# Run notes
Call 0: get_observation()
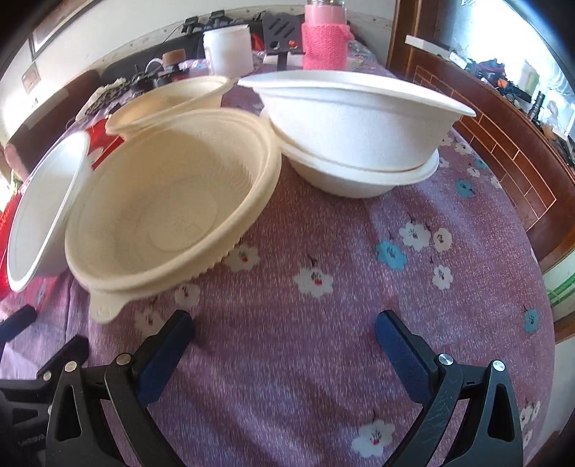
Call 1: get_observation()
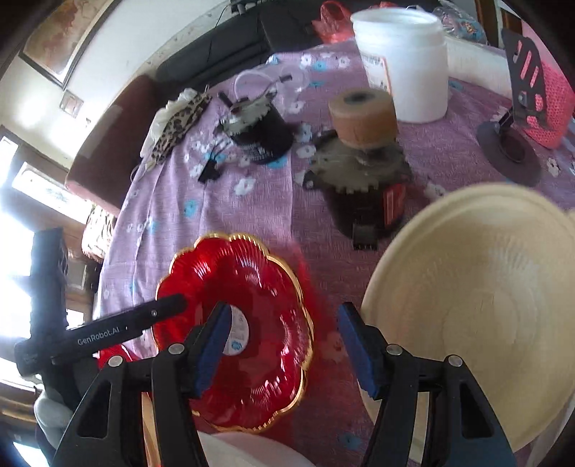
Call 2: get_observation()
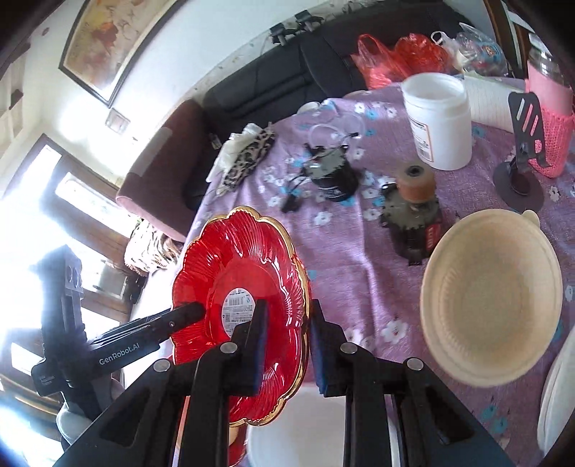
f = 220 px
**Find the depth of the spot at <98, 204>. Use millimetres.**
Depth: 2260 millimetres.

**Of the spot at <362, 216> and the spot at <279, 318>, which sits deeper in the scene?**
The spot at <362, 216> is further.

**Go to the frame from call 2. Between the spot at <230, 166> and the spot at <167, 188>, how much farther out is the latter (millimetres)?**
Around 748 millimetres, I think.

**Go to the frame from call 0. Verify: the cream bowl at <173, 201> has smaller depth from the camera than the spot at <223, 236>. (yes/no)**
no

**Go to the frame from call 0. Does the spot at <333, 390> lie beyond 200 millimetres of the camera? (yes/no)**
no

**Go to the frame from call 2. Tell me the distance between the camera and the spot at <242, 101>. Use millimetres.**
Looks like 1165 millimetres.

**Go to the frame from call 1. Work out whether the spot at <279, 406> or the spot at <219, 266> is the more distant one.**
The spot at <219, 266> is farther.

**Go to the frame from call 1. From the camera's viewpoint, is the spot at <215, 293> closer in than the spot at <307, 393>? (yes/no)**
no

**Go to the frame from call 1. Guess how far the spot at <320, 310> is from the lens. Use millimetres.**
About 148 millimetres from the camera.

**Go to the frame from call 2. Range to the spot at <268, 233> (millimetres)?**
152 millimetres, roughly.

